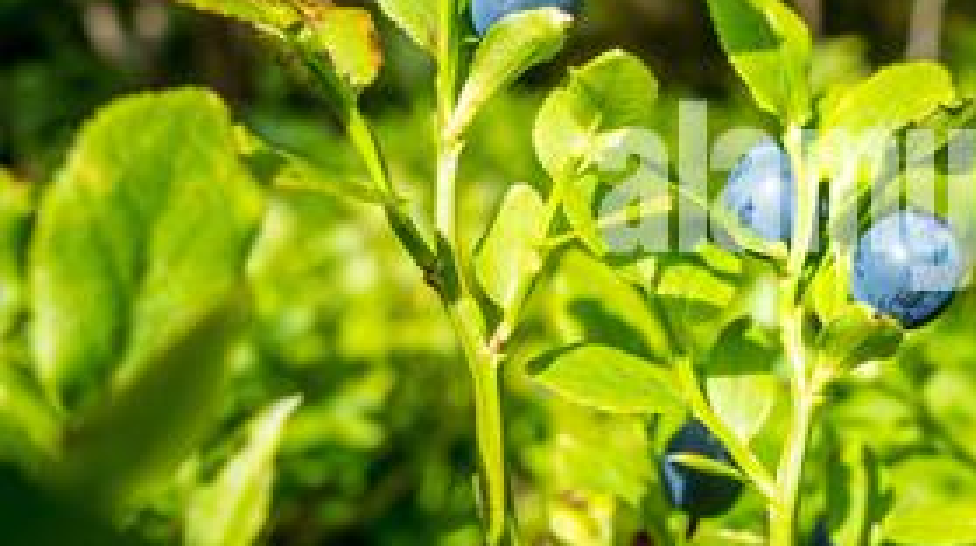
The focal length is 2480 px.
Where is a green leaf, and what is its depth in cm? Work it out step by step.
Position in the image: (138, 239)
Opposite edges: (57, 397), (208, 92)
Apparent span = sqrt((208 - 57)^2 + (397 - 92)^2) = 340 px
Actual span ≈ 2.0 cm
Depth = focal length * actual span / apparent span = 2480 * 2.0 / 340 = 14.6 cm
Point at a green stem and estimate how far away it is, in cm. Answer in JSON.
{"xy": [470, 295], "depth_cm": 17.8}
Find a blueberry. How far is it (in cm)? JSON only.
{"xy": [907, 267], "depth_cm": 18.1}
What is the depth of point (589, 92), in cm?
18.1
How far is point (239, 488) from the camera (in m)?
0.172
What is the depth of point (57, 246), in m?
0.144
